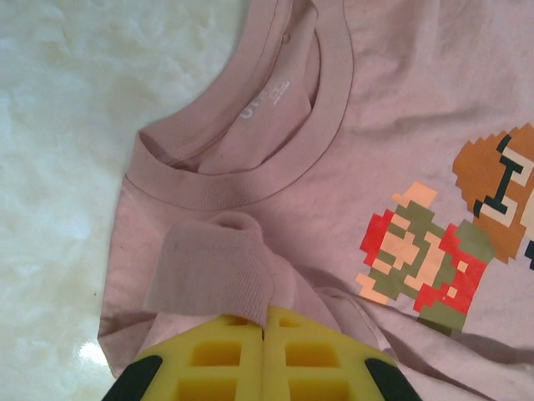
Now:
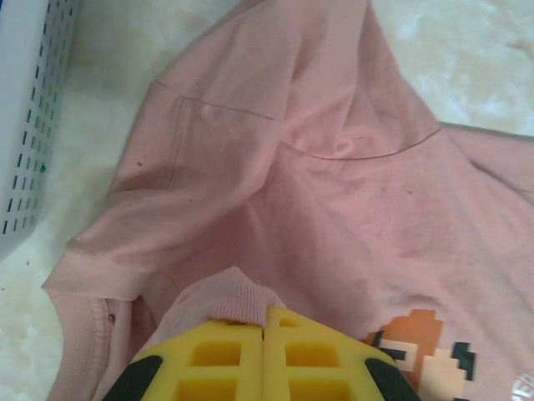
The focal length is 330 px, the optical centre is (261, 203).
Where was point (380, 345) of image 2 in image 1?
[502, 157]
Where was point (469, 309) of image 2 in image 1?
out of view
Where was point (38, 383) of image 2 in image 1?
[206, 69]
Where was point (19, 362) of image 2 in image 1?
[195, 44]
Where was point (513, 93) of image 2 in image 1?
out of view
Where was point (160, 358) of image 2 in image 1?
on the gripper
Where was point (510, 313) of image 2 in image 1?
out of view
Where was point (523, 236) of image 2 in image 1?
out of view
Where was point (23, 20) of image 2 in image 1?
out of view
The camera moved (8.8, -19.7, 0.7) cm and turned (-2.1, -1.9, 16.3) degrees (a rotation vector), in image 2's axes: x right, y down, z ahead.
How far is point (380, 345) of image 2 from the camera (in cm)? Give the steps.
Same point in image 1: (502, 157)
Lens distortion: small
Without the rotation = (502, 157) rotated by (2.1, 1.9, -16.3) degrees = (496, 74)
Parallax in y = 74 - 345 = -271 px
Pixels from centre = 74 - 203 = -129 px
Depth = (focal length × move down - pixels from centre × move ahead) / parallax = (330 × (-19.7) - (-129) × 0.7) / (-271) = (-6501 - (-90.3)) / (-271) = -6410.7 / (-271) = 23.7 cm
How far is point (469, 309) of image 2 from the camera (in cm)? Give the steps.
Same point in image 1: out of view, so can't triangulate
Estimated depth ≈ 24.4 cm
